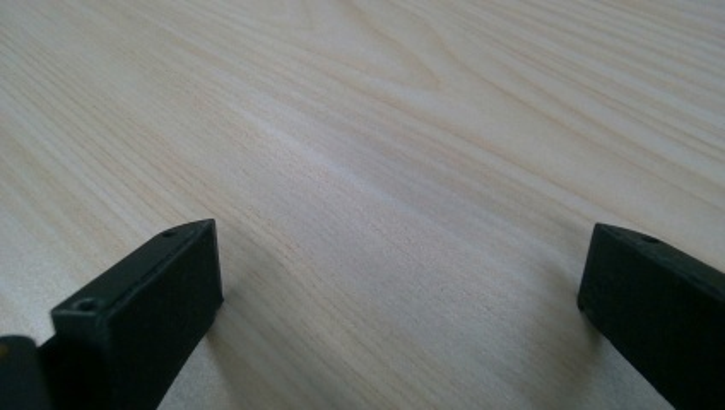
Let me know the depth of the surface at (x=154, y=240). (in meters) 0.071 m
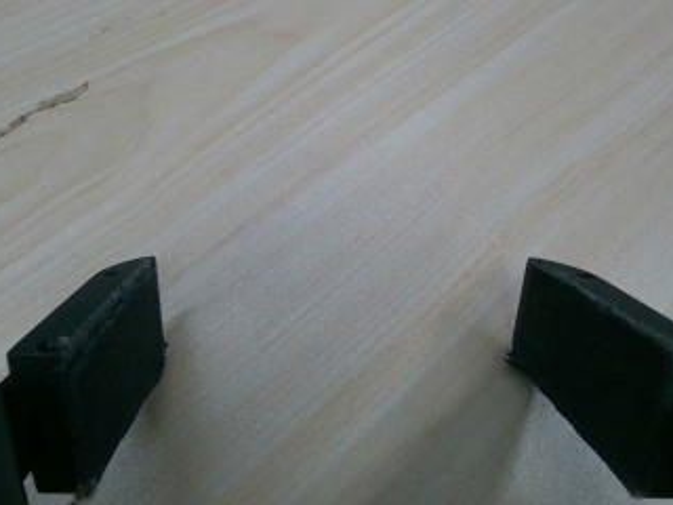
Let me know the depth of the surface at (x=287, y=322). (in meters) 0.107 m
